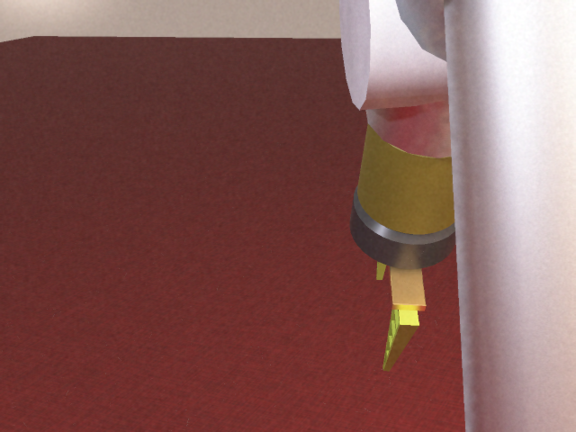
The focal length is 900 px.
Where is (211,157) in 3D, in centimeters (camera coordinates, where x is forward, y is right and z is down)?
(254.1, -21.8, -16.4)

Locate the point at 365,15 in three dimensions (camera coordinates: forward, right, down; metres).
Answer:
(0.429, 0.037, -0.096)

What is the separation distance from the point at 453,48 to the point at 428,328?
3.802 ft

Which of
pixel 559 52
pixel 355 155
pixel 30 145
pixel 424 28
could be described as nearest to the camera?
pixel 559 52

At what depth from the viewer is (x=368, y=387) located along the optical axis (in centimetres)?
124.1

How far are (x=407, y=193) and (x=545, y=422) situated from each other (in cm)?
25.9

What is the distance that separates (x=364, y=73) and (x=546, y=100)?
7.65 inches

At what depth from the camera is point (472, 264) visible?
285mm

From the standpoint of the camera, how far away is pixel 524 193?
26.5 cm

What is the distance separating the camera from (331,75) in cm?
382.1

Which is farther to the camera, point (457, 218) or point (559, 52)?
point (457, 218)

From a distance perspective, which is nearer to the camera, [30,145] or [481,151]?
[481,151]

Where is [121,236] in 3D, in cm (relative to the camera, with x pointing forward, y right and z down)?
(192.1, -35.6, 4.3)

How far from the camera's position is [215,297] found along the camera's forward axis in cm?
157.4

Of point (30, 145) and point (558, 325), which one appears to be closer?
point (558, 325)

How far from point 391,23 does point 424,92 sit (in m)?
0.044

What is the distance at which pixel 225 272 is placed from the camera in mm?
1687

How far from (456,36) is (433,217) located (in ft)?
0.853

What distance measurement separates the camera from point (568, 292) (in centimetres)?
26.4

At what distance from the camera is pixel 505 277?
0.898ft

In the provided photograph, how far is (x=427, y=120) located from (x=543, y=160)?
8.52 inches

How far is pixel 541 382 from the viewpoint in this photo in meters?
0.271

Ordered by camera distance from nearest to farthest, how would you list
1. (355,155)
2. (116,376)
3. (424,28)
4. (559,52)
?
(559,52) → (424,28) → (116,376) → (355,155)
